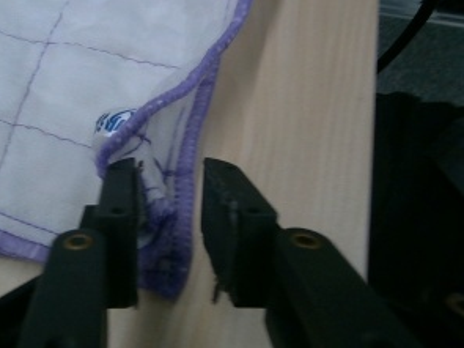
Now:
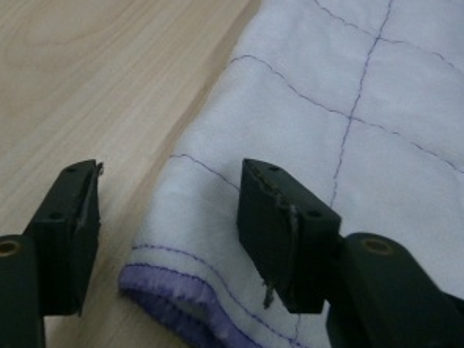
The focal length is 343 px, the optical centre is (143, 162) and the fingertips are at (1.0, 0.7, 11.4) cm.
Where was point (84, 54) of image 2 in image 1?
out of view
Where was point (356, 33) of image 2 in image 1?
out of view
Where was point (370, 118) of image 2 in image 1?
[60, 39]
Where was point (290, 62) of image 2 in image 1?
out of view
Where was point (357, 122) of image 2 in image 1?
[51, 44]
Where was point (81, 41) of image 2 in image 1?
out of view
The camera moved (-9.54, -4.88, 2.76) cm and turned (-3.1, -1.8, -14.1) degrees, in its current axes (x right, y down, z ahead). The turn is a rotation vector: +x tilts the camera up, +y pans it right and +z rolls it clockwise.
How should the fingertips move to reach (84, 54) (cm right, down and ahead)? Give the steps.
Match in image 1: out of view, so can't triangulate
Depth ≈ 13.8 cm
Right of the camera = (x - centre x) * depth / focal length = (84 - 143) * 13.8 / 343 = -2.4 cm
Down from the camera = (y - centre y) * depth / focal length = (54 - 162) * 13.8 / 343 = -4.3 cm
From the fingertips = (right, down, depth) - fingertips = (-2.4, -4.3, 13.8) - (1.0, 0.7, 11.4) = (-3.4, -5.0, 2.4) cm
Between the fingers? no
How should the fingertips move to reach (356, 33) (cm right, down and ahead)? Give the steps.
Match in image 1: out of view, so can't triangulate
Depth ≈ 15.0 cm
Right of the camera = (x - centre x) * depth / focal length = (356 - 143) * 15.0 / 343 = 9.3 cm
Down from the camera = (y - centre y) * depth / focal length = (33 - 162) * 15.0 / 343 = -5.6 cm
From the fingertips = (right, down, depth) - fingertips = (9.3, -5.6, 15.0) - (1.0, 0.7, 11.4) = (8.3, -6.3, 3.6) cm
Between the fingers? no
